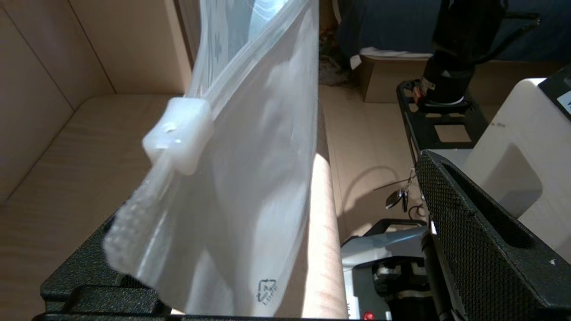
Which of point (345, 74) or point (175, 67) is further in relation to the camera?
point (345, 74)

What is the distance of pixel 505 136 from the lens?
0.299 meters

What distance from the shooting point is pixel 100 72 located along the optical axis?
419mm

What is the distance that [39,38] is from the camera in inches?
13.66

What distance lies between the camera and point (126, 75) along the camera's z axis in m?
0.421

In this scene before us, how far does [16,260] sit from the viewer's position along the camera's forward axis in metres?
0.273

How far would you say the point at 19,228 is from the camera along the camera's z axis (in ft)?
0.965

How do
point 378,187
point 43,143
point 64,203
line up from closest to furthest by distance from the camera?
point 64,203 < point 43,143 < point 378,187

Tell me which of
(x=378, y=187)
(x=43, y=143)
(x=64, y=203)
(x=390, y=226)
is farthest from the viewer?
(x=378, y=187)

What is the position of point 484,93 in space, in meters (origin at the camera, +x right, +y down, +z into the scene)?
(1.151, -0.411, 1.666)

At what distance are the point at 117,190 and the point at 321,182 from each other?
23.0cm

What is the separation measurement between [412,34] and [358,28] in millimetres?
253

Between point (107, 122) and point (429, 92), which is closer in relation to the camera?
point (107, 122)

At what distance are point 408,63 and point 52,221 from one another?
4.994 ft

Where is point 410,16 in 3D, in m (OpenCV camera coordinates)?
(0.539, -0.641, 1.250)

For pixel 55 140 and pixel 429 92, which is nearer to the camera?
pixel 55 140

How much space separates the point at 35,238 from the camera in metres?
0.287

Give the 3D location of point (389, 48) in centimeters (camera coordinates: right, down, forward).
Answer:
(48.2, -54.2, 134.9)

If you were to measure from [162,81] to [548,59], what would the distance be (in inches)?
73.45

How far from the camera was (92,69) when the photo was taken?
41.2 centimetres

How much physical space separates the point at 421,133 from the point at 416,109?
77 millimetres

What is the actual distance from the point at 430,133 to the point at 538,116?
306 mm

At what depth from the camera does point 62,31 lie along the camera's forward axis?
36.3 centimetres
